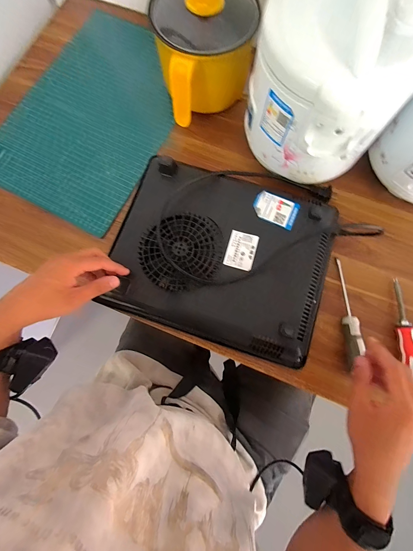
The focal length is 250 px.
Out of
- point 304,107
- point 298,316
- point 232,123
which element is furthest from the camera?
point 232,123

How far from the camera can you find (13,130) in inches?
19.42

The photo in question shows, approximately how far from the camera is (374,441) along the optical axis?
0.271 m

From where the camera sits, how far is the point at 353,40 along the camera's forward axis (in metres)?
0.233

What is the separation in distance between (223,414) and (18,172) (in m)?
0.590

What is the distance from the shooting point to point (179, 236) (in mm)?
379

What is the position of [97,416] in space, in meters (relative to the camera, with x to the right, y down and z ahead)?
(-0.135, 0.176, 0.333)

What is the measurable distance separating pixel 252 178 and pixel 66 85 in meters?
0.436

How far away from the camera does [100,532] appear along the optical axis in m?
0.202

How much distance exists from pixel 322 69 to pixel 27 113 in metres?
0.533

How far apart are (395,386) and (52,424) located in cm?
37.0

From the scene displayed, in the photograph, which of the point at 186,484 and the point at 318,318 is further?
the point at 318,318

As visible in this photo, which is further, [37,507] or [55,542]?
[37,507]

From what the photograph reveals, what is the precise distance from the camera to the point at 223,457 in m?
0.406

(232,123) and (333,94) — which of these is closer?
(333,94)

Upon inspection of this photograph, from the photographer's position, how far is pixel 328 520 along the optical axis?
32.6 cm

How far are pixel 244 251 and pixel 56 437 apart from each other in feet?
1.010

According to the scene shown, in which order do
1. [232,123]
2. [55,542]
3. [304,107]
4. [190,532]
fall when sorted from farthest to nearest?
[232,123] → [304,107] → [190,532] → [55,542]

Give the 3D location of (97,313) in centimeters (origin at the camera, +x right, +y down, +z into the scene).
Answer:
(-47.9, 16.3, 114.9)

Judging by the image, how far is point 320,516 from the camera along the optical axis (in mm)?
335

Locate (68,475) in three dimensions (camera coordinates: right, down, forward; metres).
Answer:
(-0.123, 0.179, 0.243)

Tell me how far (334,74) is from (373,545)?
50.1 cm

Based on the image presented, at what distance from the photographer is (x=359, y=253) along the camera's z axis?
1.383 feet
